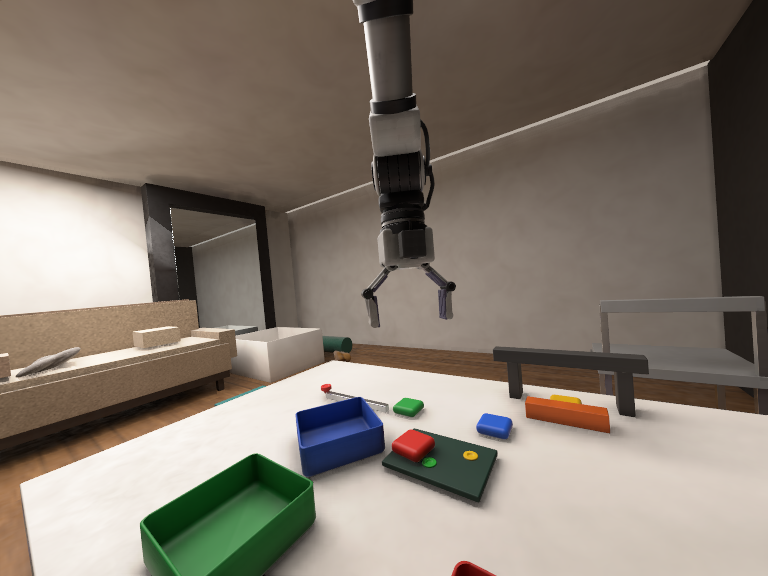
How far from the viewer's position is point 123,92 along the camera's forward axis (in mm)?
2079

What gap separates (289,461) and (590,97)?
377.2 centimetres

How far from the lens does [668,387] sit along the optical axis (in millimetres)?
2203

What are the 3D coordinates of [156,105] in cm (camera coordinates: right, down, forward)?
(-188.6, -151.3, 224.6)

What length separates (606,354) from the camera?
0.437 meters

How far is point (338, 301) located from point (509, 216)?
3.172m

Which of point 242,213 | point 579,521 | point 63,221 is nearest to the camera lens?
point 579,521

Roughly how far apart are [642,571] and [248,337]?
4.431 meters

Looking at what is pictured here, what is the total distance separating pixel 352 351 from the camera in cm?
433.5

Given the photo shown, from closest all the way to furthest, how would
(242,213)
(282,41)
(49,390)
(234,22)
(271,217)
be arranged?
1. (234,22)
2. (282,41)
3. (49,390)
4. (242,213)
5. (271,217)

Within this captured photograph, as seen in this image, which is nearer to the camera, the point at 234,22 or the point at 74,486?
the point at 74,486

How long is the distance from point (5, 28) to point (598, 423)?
3215mm

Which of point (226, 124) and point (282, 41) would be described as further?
point (226, 124)

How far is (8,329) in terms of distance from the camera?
234.6cm

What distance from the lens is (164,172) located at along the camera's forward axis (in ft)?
11.221

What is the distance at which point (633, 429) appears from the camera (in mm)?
437

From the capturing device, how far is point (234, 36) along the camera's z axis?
170.8 cm

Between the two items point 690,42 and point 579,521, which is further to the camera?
point 690,42

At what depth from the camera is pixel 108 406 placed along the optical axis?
2.283 meters

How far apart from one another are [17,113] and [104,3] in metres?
1.650

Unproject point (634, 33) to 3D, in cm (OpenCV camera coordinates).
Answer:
(180.3, -183.2, 195.0)

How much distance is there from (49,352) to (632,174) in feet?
19.161

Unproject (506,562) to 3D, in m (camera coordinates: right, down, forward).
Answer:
(0.115, 0.257, 0.254)
